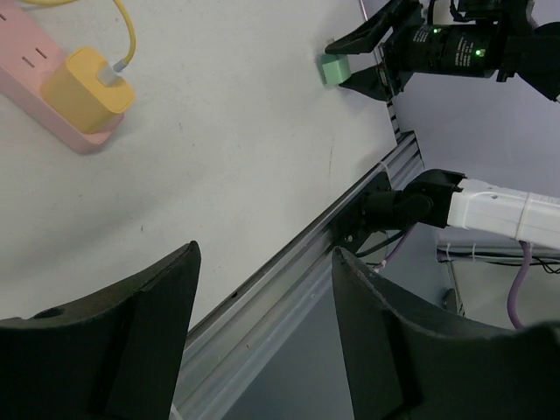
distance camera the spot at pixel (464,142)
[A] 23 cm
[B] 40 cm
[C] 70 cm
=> [C]
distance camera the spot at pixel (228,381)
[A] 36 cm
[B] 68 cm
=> [A]
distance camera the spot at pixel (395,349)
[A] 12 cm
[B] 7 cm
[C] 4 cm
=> [B]
